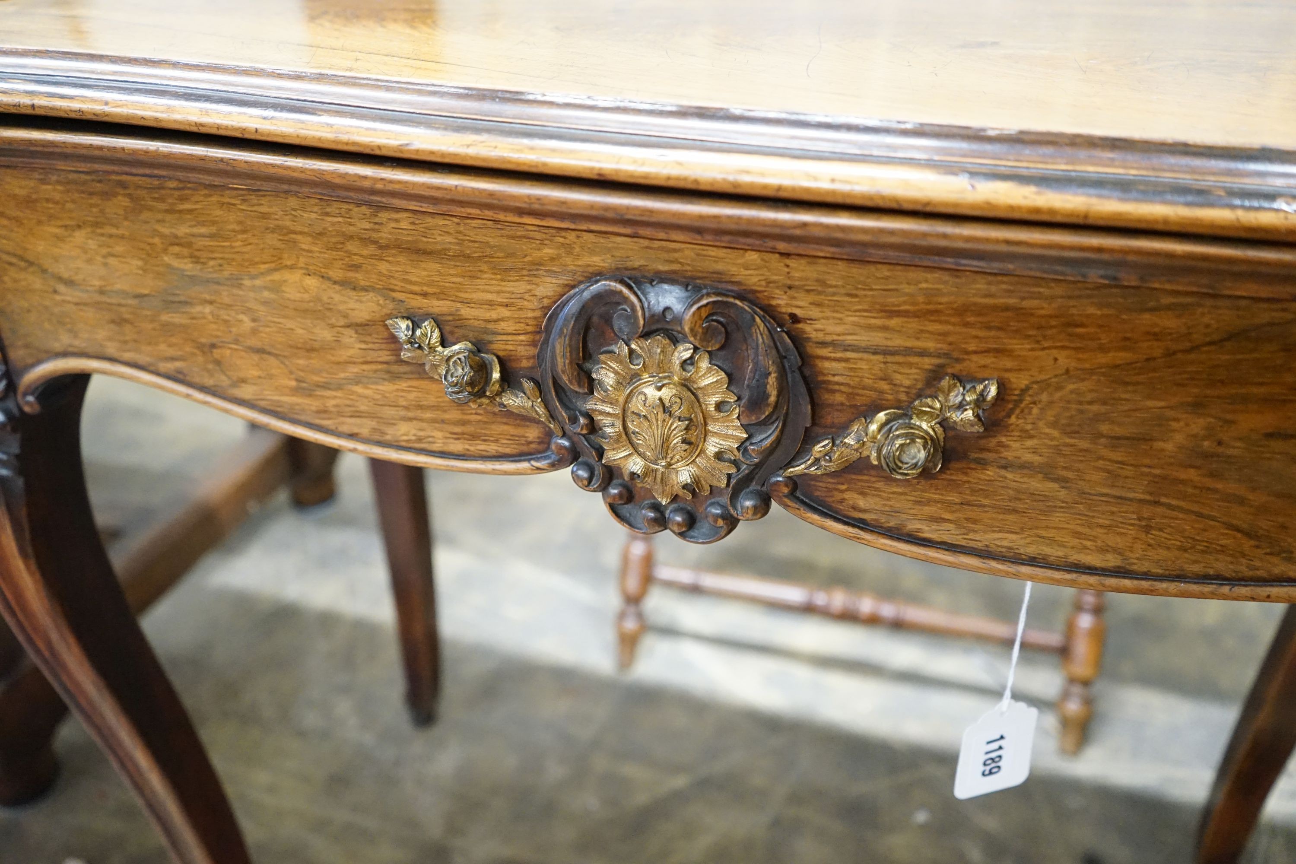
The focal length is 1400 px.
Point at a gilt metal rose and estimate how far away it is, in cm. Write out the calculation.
Location: (905, 433)
Edge pixels: (783, 474), (998, 394)
Apparent size = √((998 − 783)² + (474 − 394)²) = 229 px
Actual size ≈ 11.0 cm
Depth = focal length × actual size ÷ apparent size = 1400 × 11.0 ÷ 229 = 67.2 cm
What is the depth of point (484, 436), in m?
0.748
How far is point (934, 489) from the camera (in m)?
0.693
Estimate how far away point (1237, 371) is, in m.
0.625
